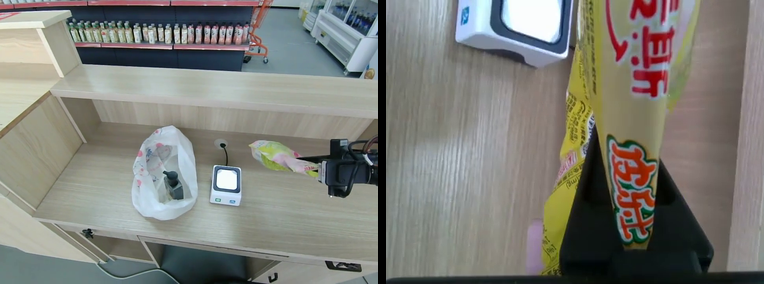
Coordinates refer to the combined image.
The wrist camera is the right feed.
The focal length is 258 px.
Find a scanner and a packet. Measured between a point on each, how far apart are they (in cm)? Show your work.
Scanner: at (517, 28), depth ≈ 26.9 cm
Packet: at (627, 102), depth ≈ 5.0 cm
Difference in the image plane ≈ 14.1 cm
Depth difference = 26.9 − 5.0 = 21.9 cm
Total distance = √(difference in the image plane² + depth difference²) = √(14.1² + 21.9²) = 26.0 cm
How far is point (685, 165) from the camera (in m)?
0.445
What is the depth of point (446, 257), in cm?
28.4
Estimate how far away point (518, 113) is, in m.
0.337
